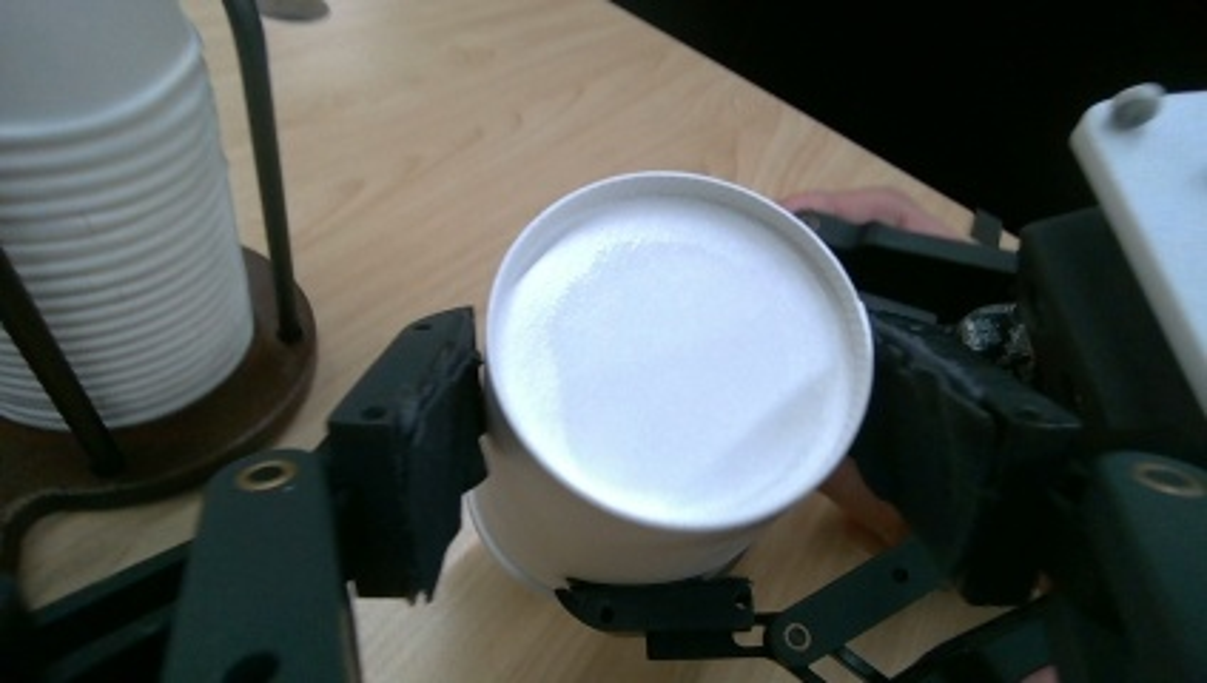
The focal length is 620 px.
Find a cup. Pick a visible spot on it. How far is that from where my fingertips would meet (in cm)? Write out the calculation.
Where the fingertips would meet: pixel (656, 382), depth ~ 11.4 cm
Cup: pixel (681, 334), depth ~ 8.9 cm
Ahead = object depth - fingertip depth = 8.9 - 11.4 = -2.5 cm
Right of the fingertips ~ 0.2 cm
Down from the fingertips ~ -0.9 cm
Straight-line distance = sqrt(ahead**2 + right**2 + down**2) = sqrt((-2.5)**2 + 0.2**2 + (-0.9)**2) = 2.7 cm
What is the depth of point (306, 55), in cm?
35.3
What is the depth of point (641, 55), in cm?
48.0
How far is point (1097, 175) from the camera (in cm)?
9.2
